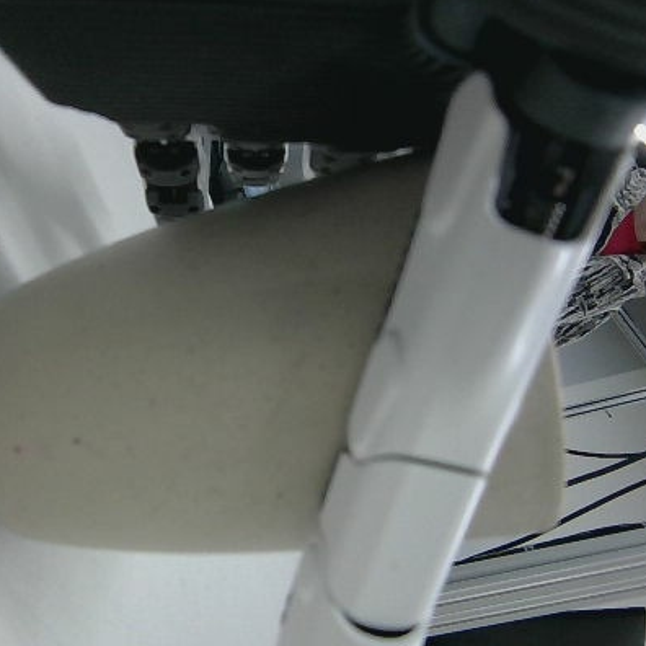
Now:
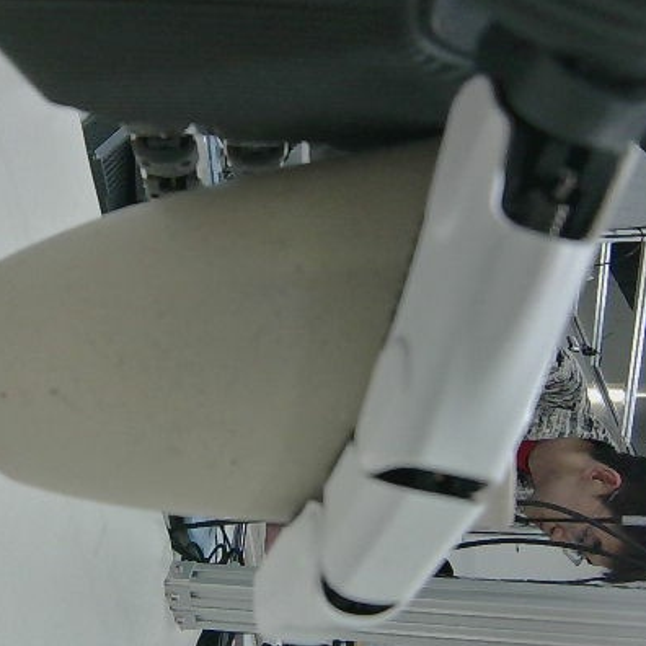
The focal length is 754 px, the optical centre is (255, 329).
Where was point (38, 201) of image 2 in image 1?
hidden
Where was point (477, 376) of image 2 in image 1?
moved
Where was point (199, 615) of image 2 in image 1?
hidden
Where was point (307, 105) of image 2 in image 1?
on the gripper
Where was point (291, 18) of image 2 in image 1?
on the gripper
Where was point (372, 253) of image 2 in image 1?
moved
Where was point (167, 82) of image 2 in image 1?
on the gripper
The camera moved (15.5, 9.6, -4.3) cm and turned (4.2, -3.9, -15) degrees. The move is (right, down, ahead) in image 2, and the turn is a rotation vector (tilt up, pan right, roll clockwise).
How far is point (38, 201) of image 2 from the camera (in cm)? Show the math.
Same point in image 1: hidden, so can't triangulate
Depth ≈ 51.0 cm
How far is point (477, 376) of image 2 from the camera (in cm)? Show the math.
Same point in image 1: it moved, so can't triangulate
Depth ≈ 8.9 cm
